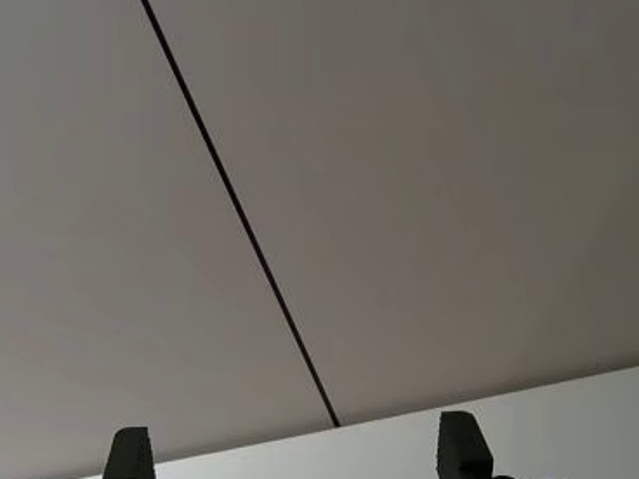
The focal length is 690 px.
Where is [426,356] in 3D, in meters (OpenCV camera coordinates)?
(0.080, 0.089, 0.522)

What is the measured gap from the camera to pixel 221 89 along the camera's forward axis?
17.61 inches

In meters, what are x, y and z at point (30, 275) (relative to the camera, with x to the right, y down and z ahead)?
(-0.230, 0.028, 0.528)

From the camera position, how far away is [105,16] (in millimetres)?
434

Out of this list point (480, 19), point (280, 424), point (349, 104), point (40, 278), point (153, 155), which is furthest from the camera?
point (280, 424)

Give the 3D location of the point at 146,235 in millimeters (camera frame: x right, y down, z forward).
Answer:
(-128, -3, 501)

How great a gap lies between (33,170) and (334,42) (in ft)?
0.77

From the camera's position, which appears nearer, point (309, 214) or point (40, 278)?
point (309, 214)

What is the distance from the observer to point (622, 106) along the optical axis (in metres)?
0.42

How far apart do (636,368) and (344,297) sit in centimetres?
21.2

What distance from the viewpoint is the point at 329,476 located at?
0.51m

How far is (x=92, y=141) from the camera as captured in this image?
0.47m

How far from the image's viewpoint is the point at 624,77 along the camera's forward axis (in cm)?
41.7

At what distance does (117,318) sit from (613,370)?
1.244 feet

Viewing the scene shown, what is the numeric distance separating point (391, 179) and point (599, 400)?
8.30 inches

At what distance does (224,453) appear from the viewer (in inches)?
22.42

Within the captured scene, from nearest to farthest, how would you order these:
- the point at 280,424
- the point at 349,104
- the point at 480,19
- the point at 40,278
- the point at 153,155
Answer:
the point at 480,19
the point at 349,104
the point at 153,155
the point at 40,278
the point at 280,424

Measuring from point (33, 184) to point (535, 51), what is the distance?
353 mm

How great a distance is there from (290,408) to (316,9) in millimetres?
312

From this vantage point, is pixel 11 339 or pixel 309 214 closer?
pixel 309 214

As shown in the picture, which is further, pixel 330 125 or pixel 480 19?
pixel 330 125

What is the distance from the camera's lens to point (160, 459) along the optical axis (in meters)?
0.60

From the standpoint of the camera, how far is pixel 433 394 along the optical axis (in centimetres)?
53.7
